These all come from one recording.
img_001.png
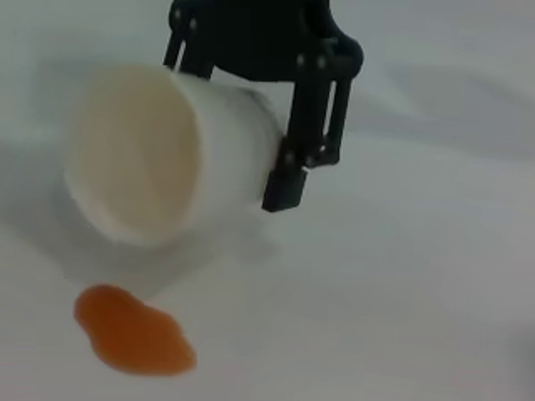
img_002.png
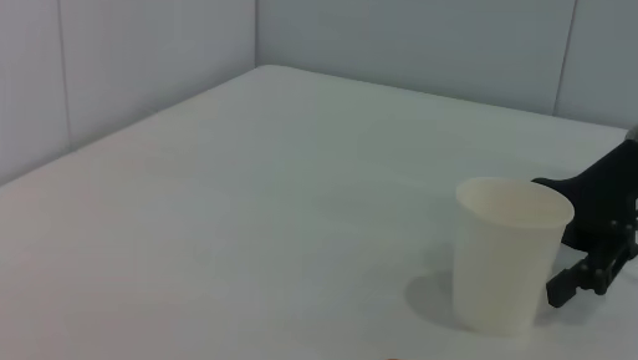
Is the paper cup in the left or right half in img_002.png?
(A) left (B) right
(B) right
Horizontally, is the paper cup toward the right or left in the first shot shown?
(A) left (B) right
(A) left
